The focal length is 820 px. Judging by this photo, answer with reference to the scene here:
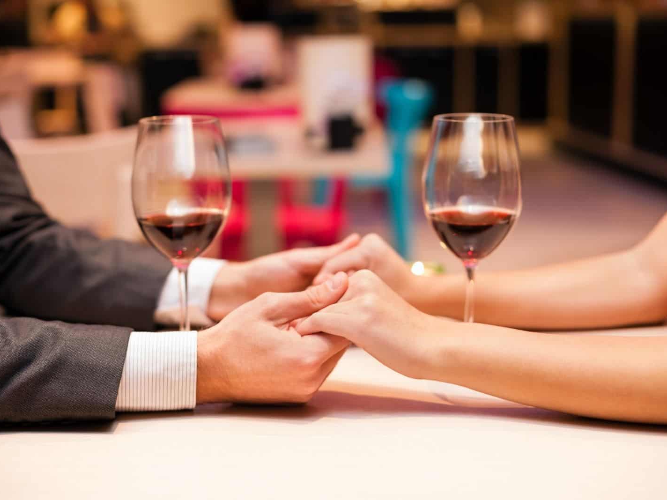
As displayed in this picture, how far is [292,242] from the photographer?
3201 mm

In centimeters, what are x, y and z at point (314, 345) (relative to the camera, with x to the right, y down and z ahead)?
(-2, 10, 84)

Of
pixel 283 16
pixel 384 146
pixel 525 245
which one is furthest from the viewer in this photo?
pixel 283 16

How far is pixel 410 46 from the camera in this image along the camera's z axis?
9483 mm

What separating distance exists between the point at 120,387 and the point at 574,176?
6.87 meters

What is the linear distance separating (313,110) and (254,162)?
1.92 feet

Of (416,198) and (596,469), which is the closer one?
(596,469)

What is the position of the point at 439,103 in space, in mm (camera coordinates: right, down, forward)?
(1246, -1724, 9616)

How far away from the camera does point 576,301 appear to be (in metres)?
1.13

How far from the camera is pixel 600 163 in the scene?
7.72 meters

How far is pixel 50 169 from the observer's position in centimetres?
233

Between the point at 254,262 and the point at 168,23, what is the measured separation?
38.5 feet

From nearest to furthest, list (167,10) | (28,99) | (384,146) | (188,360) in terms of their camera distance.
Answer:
1. (188,360)
2. (384,146)
3. (28,99)
4. (167,10)

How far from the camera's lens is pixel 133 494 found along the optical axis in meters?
0.67

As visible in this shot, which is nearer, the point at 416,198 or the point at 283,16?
the point at 416,198

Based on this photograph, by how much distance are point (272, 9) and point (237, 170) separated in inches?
321

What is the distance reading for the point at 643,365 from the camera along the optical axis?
0.82 metres

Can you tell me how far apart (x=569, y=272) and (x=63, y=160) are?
1621mm

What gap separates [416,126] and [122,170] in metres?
2.14

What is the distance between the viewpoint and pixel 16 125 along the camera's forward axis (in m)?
5.39

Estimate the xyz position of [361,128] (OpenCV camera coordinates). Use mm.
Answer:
(109, -477, 3217)

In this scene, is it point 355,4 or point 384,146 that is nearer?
point 384,146

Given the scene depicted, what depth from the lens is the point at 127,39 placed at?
9.89 metres
